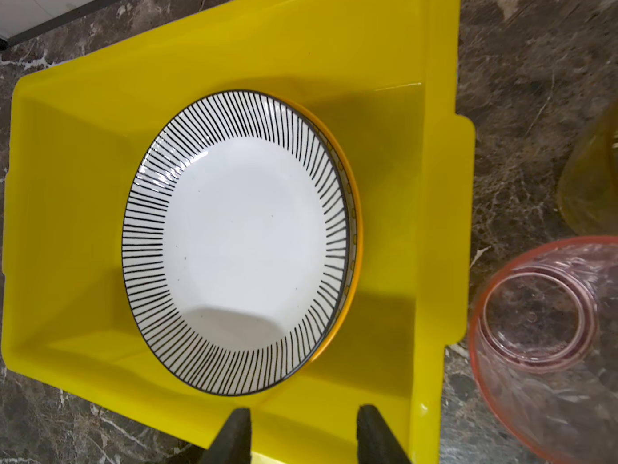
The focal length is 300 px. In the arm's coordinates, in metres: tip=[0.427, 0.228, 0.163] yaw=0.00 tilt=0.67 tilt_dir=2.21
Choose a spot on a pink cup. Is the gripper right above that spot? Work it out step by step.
Pink cup: at (598, 357)
Where the gripper would land: (384, 333)
Gap right in the image ≈ 0.123 m
Gap up in the image ≈ -0.004 m
Image right, in the arm's axes = (cos(yaw), sin(yaw)) = (cos(0.00), sin(0.00)) = (1.000, 0.000)
Image up, in the arm's axes = (-sin(yaw), cos(yaw)) = (0.000, 1.000)
Move = gap right * image right + gap up * image up = 0.123 * (1.000, 0.000) + (-0.004) * (0.000, 1.000) = (0.123, -0.004) m
Target = tip + move = (0.427, 0.228) + (0.123, -0.004) = (0.550, 0.224) m
Length of the move = sqrt(0.123^2 + (-0.004)^2) = 0.123 m
Lined up (within 0.02 m)? 0.123 >= 0.02, so no
